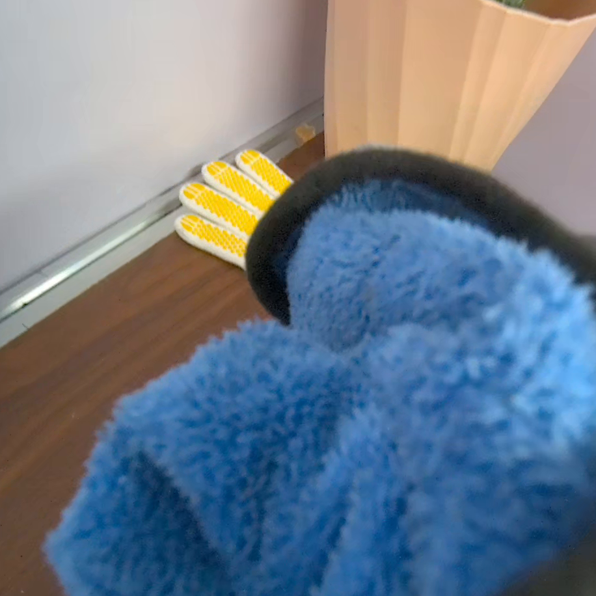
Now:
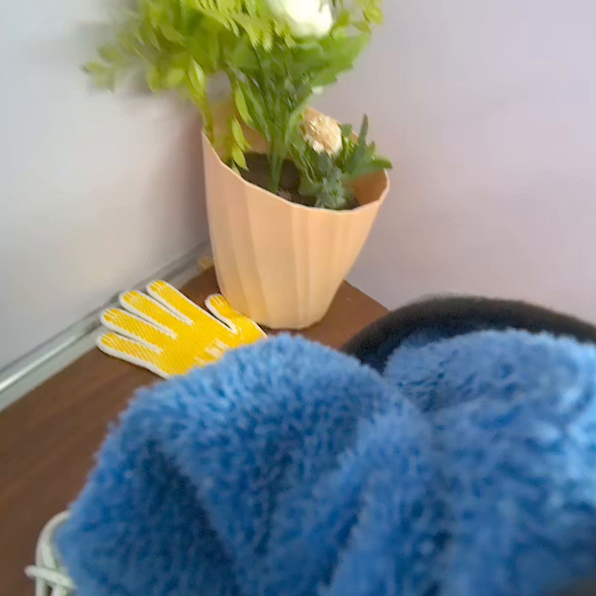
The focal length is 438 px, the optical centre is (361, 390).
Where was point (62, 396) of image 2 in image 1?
[133, 297]
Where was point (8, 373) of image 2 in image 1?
[65, 261]
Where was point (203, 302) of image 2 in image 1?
hidden
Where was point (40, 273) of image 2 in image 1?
[102, 111]
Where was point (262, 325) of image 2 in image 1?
hidden
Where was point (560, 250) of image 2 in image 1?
out of view
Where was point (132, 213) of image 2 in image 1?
[224, 34]
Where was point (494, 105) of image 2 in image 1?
out of view
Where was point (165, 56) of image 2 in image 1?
out of view
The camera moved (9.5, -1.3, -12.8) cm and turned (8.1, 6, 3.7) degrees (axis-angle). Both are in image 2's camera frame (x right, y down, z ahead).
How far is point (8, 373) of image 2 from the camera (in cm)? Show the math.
In image 1: (65, 261)
Lens distortion: small, but non-square pixels can throw off triangulation
Depth by eye ≈ 43.3 cm
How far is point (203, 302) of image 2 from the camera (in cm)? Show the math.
In image 1: hidden, so can't triangulate
Depth by eye ≈ 55.5 cm
